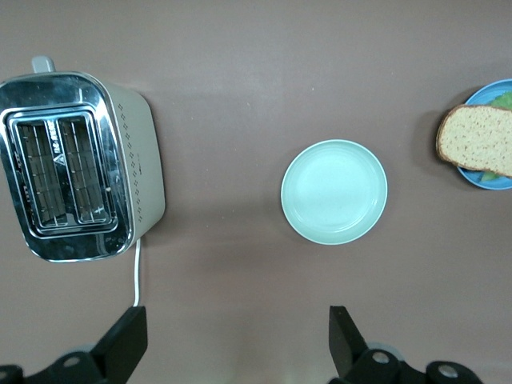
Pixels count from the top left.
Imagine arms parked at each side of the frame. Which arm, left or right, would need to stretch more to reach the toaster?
right
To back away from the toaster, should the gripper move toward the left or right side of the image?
right
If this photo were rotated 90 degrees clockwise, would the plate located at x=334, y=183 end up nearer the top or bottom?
bottom
